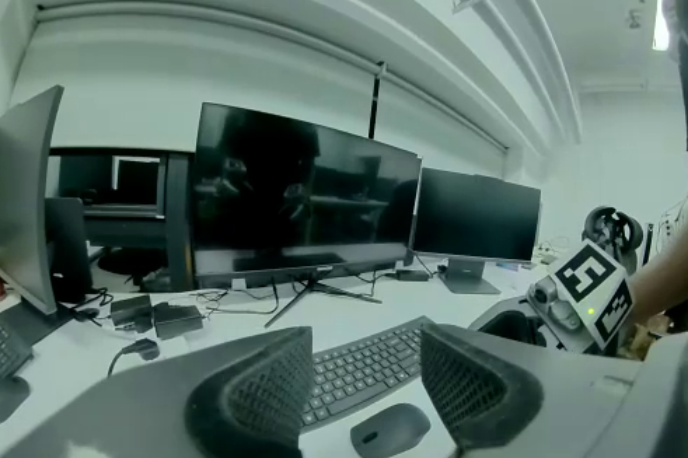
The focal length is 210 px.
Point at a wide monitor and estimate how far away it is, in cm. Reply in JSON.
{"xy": [303, 198], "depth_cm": 48.3}
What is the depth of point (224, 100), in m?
0.669
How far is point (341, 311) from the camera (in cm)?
53.8
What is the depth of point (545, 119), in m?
1.934
